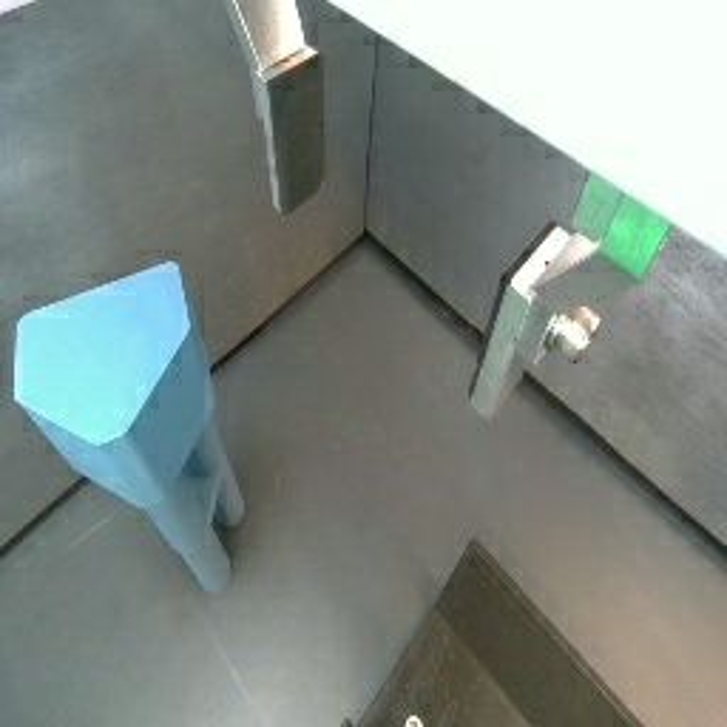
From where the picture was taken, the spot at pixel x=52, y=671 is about 253 mm away.
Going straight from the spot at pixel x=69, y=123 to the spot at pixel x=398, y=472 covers 280 mm.
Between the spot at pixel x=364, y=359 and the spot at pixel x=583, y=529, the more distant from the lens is the spot at pixel x=364, y=359.
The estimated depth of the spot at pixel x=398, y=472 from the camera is 309 mm.
